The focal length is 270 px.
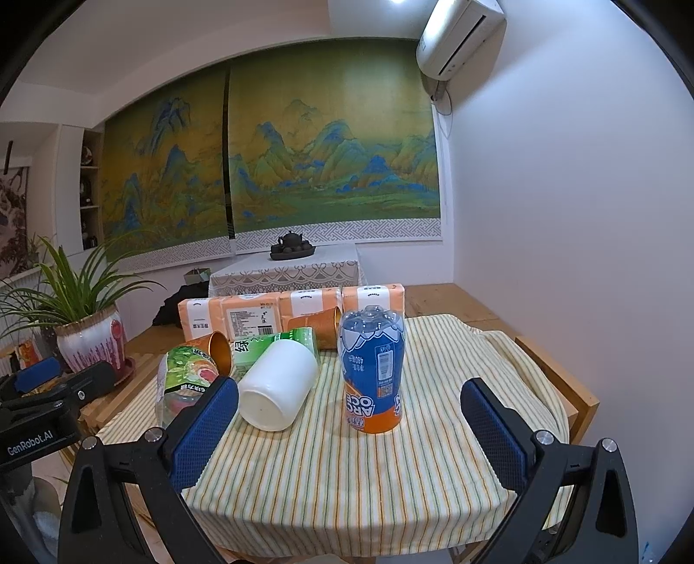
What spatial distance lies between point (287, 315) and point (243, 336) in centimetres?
10.4

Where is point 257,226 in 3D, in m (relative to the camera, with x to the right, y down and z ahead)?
(-0.653, -0.529, 1.795)

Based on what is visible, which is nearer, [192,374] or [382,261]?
[192,374]

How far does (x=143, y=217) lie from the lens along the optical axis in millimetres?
1705

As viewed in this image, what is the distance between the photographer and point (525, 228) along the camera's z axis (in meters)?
0.954

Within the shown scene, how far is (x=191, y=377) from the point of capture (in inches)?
9.55

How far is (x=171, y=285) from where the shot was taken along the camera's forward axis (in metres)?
1.897

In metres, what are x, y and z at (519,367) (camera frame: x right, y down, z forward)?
(0.278, 0.109, 0.358)

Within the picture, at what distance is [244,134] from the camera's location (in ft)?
5.133

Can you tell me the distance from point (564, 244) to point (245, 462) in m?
1.072

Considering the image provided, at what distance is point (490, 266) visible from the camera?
1321 mm

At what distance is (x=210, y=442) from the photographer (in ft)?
0.240

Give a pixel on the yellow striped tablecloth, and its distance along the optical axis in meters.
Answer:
(391, 477), 0.204 meters

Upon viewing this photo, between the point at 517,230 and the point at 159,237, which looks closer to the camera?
the point at 517,230

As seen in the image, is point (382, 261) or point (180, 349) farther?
point (382, 261)

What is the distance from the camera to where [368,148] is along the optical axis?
1625 mm

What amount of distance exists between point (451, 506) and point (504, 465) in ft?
0.539

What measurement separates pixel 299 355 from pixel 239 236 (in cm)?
175.5
